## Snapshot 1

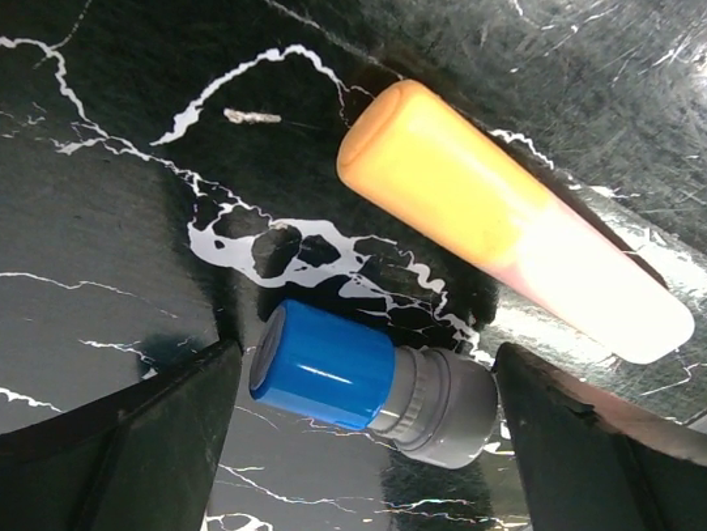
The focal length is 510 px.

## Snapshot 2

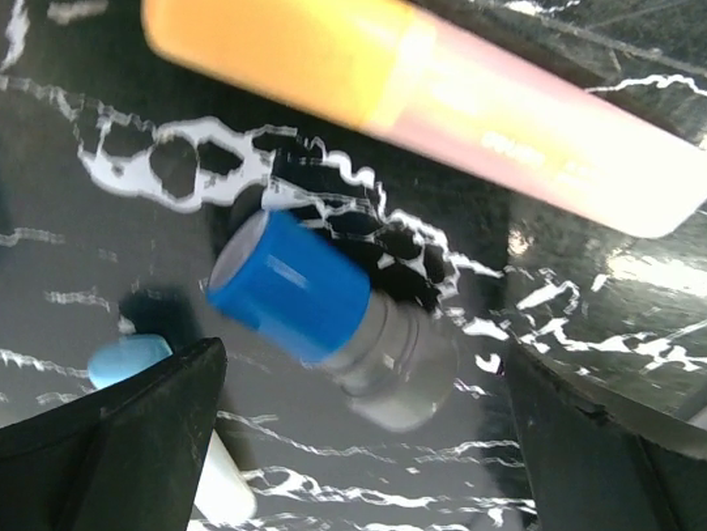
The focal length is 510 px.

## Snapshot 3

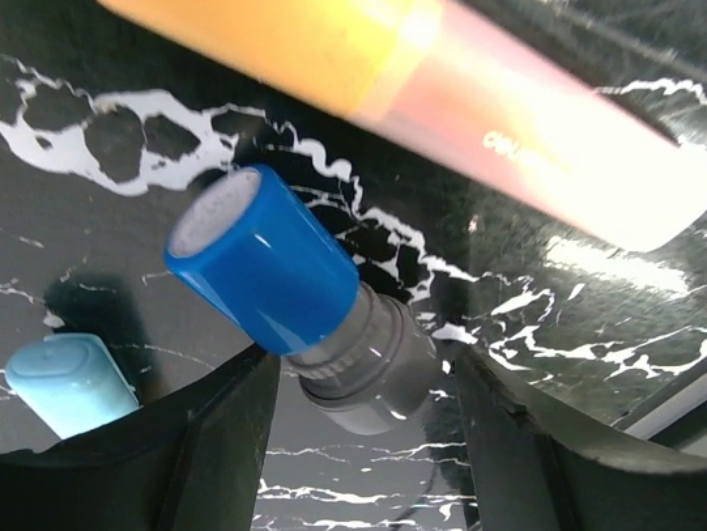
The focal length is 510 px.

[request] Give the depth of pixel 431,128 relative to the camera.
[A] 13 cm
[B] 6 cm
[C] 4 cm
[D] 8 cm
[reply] [D]
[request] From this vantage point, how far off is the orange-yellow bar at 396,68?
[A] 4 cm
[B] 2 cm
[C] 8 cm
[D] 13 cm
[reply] [C]
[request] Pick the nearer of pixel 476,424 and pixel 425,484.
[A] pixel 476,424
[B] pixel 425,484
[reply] [A]
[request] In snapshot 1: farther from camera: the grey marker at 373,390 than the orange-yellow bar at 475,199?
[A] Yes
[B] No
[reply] [A]
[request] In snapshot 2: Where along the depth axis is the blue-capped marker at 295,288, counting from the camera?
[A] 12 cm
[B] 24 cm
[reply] [A]
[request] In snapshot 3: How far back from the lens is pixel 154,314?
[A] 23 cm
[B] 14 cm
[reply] [B]
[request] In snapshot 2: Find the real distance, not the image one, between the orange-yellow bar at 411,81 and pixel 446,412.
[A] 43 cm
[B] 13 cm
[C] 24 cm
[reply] [B]
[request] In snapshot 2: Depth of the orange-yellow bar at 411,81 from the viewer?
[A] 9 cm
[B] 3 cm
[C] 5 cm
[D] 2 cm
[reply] [A]
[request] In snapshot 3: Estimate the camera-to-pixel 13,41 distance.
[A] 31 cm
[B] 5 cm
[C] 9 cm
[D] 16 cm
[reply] [C]
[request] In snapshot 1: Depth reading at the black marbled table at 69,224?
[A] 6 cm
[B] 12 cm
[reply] [B]
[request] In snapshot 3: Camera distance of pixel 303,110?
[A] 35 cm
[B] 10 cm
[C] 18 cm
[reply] [B]
